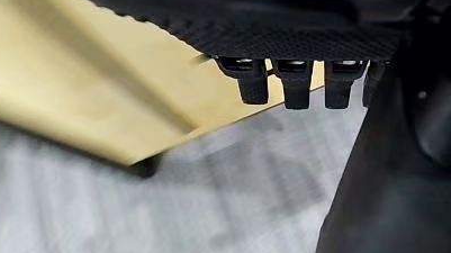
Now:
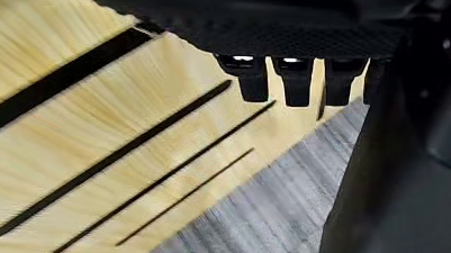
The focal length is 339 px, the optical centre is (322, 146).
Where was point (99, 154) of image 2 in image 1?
out of view
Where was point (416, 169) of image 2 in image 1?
on the gripper
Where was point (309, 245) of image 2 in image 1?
hidden
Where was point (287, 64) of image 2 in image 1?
on the gripper
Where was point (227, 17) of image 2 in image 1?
on the gripper
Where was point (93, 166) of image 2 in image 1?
out of view
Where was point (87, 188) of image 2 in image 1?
out of view
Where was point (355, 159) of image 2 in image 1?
on the gripper
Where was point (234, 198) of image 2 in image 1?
hidden
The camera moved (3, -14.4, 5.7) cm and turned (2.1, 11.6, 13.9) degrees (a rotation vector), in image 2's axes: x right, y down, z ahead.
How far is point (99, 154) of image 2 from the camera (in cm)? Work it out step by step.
Same point in image 1: out of view, so can't triangulate
Depth by eye ≈ 23.1 cm
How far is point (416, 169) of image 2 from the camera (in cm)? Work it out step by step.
Same point in image 1: it moves with the camera, so can't triangulate
Depth by eye ≈ 5.2 cm
